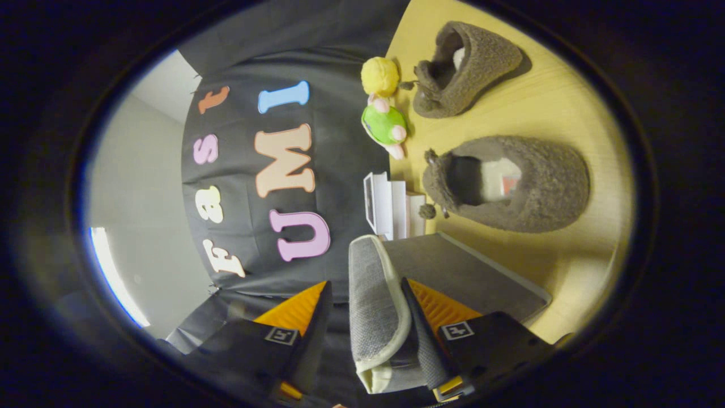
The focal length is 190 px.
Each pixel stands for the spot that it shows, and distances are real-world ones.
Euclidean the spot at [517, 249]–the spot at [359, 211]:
81cm
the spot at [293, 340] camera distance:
6cm
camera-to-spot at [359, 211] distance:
94cm
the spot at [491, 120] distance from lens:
16cm
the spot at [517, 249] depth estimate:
15cm
